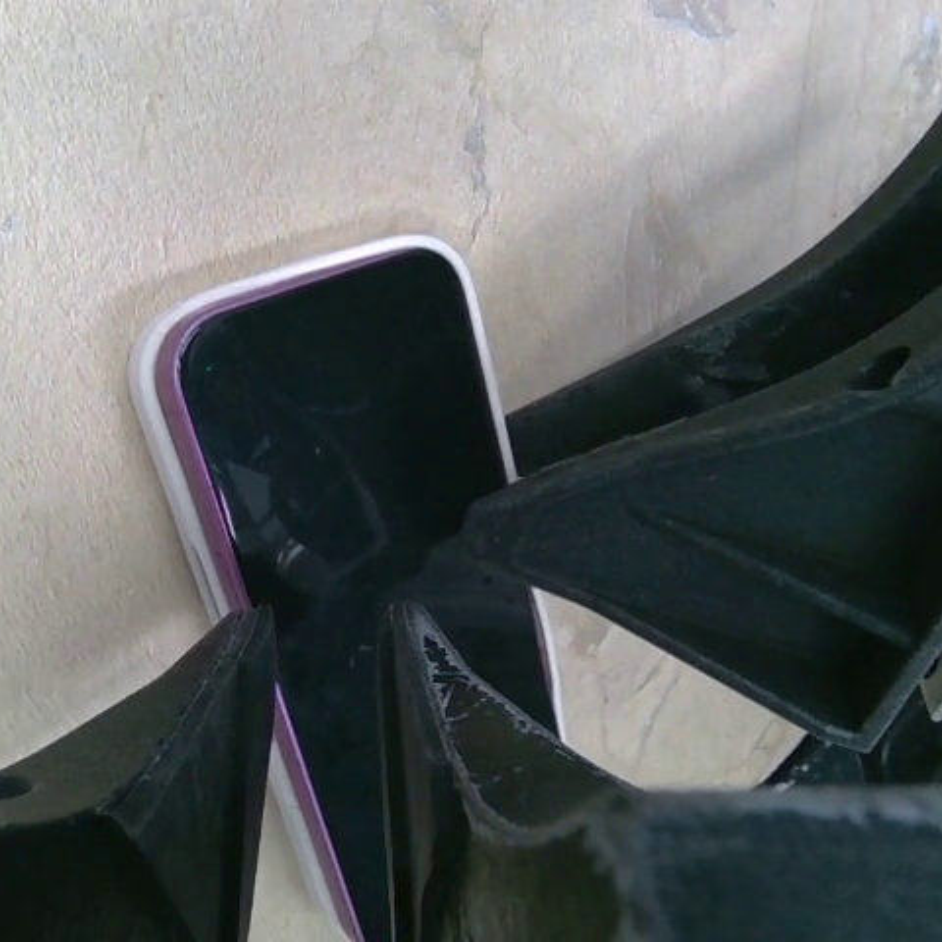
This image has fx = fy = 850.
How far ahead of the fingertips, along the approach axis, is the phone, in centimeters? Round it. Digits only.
4
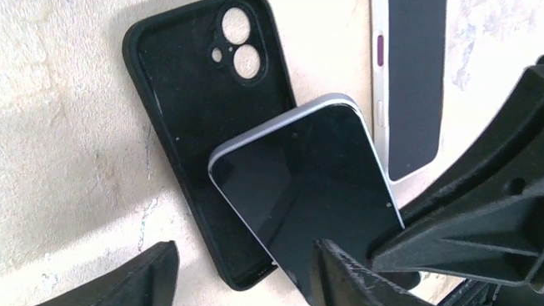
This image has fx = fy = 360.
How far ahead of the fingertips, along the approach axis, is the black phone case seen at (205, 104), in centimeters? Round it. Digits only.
6
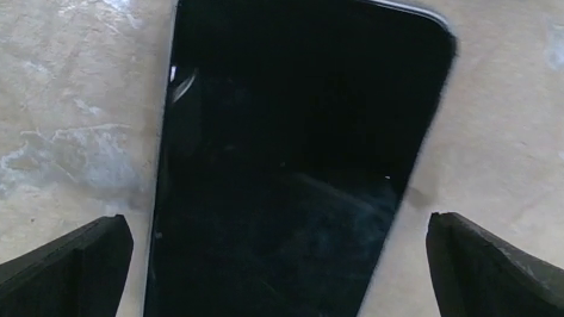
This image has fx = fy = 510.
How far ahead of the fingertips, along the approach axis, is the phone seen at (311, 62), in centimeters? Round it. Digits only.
2
